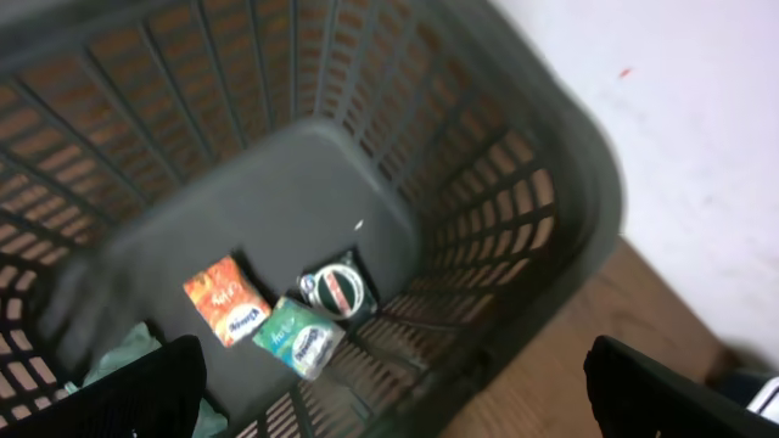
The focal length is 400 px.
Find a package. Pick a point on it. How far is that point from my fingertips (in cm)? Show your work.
Where the fingertips would meet: pixel (388, 359), depth ~ 9.5 cm
Package: pixel (234, 309), depth ~ 37.2 cm
Ahead = object depth - fingertip depth = 37.2 - 9.5 = 27.7 cm
Right of the fingertips ~ -14.8 cm
Down from the fingertips ~ 5.2 cm
Straight-line distance = sqrt(ahead**2 + right**2 + down**2) = sqrt(27.7**2 + (-14.8)**2 + 5.2**2) = 31.8 cm
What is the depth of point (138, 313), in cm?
38.0
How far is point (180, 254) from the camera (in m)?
0.401
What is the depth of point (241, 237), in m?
0.420
